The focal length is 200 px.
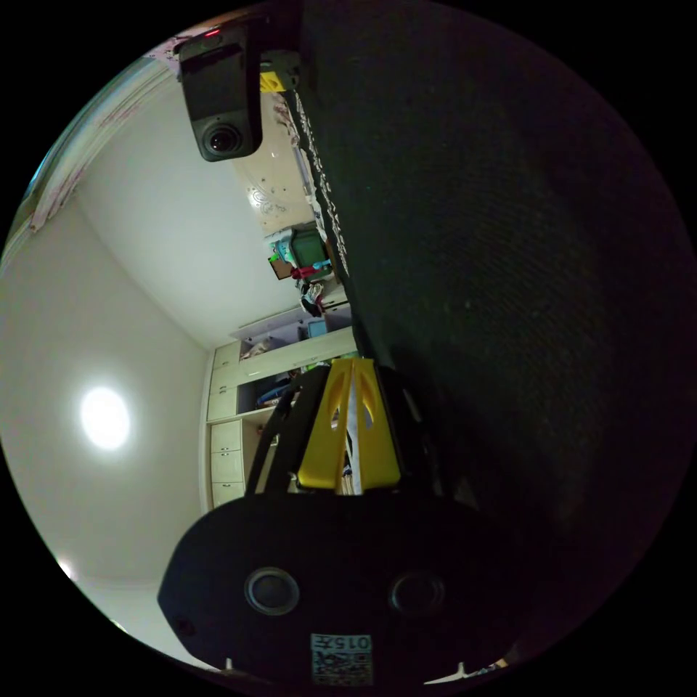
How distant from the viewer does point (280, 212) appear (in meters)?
1.871

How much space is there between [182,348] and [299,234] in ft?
8.629

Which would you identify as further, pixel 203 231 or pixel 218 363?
pixel 218 363

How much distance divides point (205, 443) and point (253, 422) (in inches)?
32.97

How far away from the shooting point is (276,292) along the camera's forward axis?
9.479 ft

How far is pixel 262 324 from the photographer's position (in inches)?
129.03

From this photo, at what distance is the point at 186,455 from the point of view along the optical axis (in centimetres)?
211.8

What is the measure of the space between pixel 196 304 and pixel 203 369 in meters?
1.194

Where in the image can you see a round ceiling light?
[104, 419]

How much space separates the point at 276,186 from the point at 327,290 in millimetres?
1378

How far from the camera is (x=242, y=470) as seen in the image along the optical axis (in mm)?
2322

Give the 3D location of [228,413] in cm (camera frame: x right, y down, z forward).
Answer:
(-186.6, 86.6, 271.2)

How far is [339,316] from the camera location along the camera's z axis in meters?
3.411

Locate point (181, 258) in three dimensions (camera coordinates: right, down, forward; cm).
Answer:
(-225.0, -130.6, 196.5)

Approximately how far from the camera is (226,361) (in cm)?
322.6

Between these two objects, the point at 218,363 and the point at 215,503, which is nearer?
the point at 215,503

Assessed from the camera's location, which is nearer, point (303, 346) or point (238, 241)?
point (238, 241)

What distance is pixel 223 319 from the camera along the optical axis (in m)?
2.992
